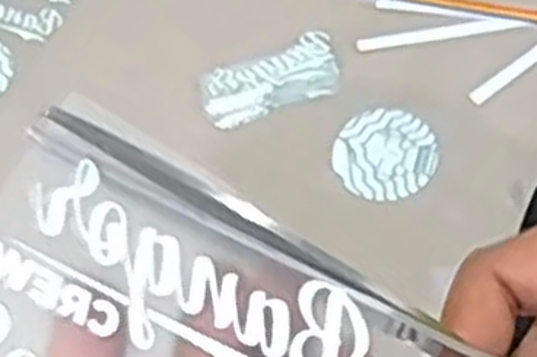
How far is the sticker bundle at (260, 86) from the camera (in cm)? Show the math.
Edges: (201, 104), (337, 56)
Actual size ≈ 10.0 cm
Size in pixels = √((337 − 201)² + (104 − 56)²) = 144 px
Focal length ≈ 1060 px
Depth = focal length × actual size / size in pixels = 1060 × 10.0 / 144 = 73.6 cm
